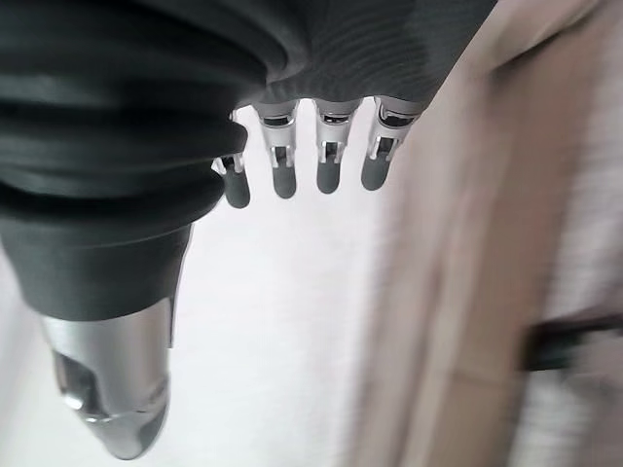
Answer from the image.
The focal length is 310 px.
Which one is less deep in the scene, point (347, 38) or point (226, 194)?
point (347, 38)
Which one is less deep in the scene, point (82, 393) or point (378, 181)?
point (82, 393)
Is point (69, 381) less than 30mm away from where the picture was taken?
no
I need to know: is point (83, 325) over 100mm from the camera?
no
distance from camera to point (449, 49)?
80mm
